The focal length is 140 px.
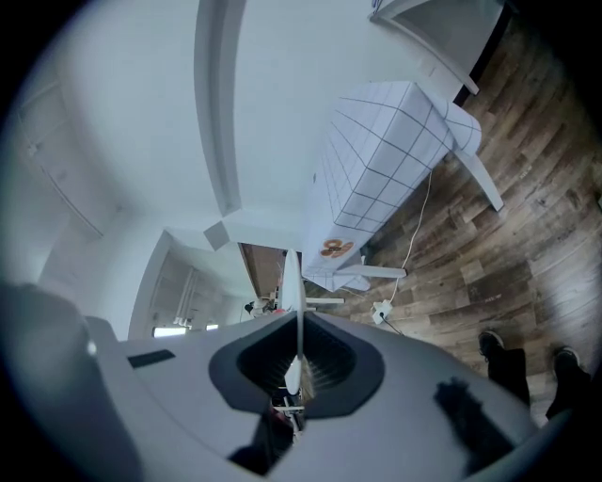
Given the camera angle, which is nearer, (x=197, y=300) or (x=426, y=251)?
(x=426, y=251)

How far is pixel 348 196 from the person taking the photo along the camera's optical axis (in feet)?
1.125

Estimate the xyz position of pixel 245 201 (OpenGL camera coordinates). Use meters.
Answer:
(-0.545, 0.368, -1.292)

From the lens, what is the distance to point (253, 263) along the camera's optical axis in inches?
108.80

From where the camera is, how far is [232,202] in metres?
1.299

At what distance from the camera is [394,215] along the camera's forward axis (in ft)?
3.544

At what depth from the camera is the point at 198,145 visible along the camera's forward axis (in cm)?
65.1

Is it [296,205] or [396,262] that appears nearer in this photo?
[396,262]

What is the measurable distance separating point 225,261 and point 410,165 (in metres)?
2.747

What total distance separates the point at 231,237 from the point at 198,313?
3.507 m

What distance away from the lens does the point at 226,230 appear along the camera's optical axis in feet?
4.598

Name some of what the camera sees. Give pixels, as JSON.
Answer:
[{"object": "plate", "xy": [293, 301]}]

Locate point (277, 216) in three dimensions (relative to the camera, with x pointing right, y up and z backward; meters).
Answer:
(-0.240, 0.234, -1.410)

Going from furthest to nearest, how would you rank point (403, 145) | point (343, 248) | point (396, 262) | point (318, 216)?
point (396, 262), point (318, 216), point (343, 248), point (403, 145)

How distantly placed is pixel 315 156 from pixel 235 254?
6.093 feet

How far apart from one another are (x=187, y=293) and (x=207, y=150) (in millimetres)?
3267

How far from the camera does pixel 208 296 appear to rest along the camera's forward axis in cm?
399.5

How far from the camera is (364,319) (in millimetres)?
1243
